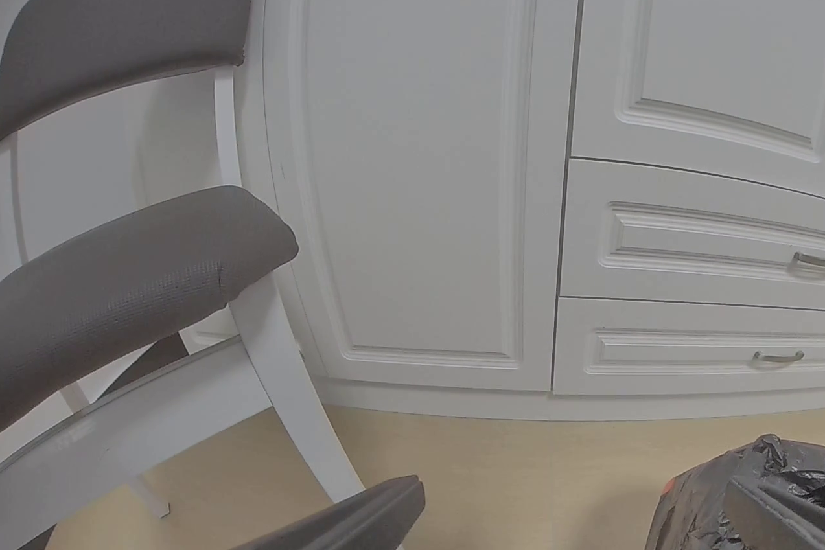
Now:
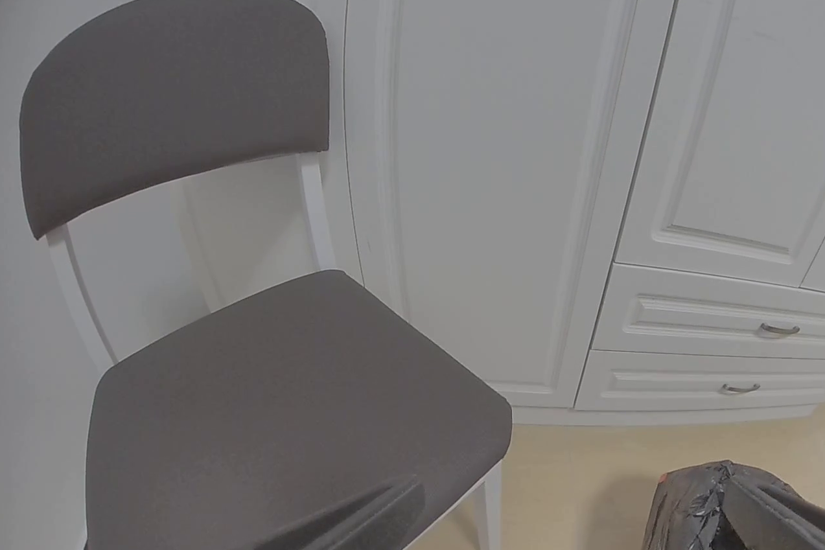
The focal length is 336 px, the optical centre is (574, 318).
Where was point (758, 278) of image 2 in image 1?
[778, 182]
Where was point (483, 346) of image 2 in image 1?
[418, 299]
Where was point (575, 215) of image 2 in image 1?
[508, 94]
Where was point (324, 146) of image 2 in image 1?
[237, 61]
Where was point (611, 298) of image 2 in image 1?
[575, 214]
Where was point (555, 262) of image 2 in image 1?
[491, 163]
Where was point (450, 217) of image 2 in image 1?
[360, 119]
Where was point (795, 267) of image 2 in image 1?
[824, 168]
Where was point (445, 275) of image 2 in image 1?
[361, 197]
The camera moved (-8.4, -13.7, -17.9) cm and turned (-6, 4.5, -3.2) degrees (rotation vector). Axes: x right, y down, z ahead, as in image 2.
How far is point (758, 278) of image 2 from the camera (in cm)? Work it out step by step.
Same point in image 1: (778, 182)
Lens distortion: too large to triangulate
Depth by eye: about 57.1 cm
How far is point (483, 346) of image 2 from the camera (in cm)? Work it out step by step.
Same point in image 1: (418, 299)
Lens distortion: too large to triangulate
Depth by eye: about 60.2 cm
